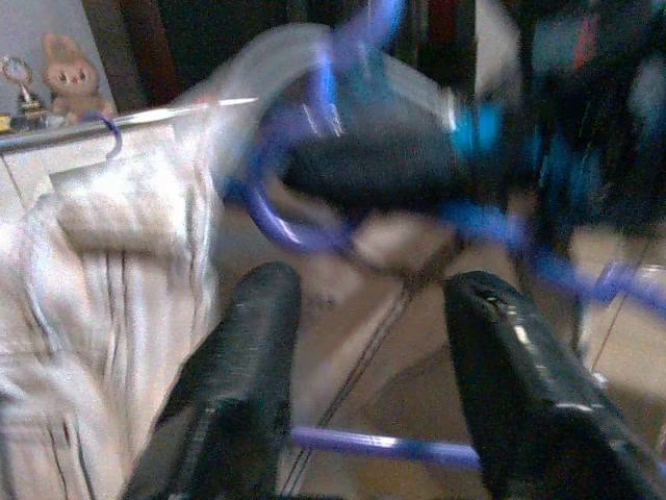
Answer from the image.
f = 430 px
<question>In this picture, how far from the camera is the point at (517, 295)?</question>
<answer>about 8.1cm</answer>
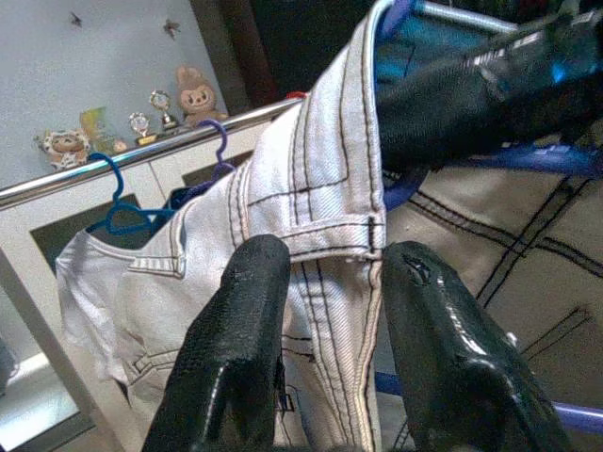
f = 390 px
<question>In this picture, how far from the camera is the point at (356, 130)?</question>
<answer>about 10.9cm</answer>
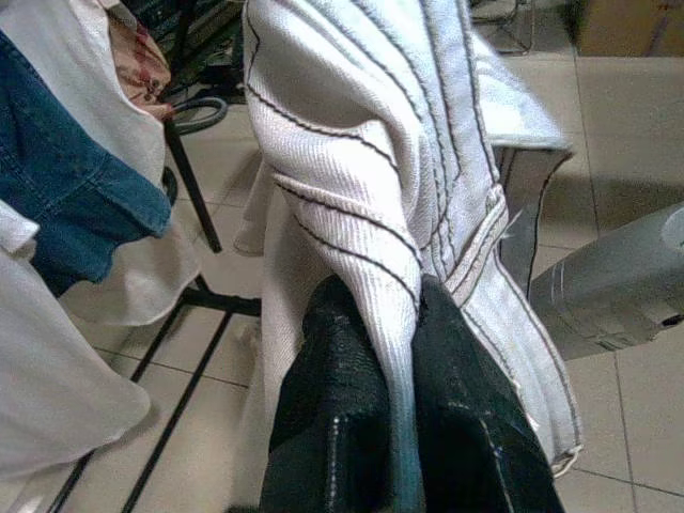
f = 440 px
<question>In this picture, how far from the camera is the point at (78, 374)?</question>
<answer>about 69.4cm</answer>
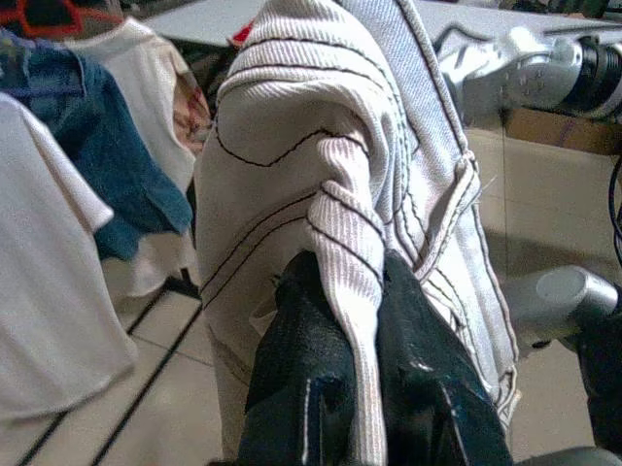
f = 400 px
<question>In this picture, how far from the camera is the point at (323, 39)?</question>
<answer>about 8.6cm</answer>
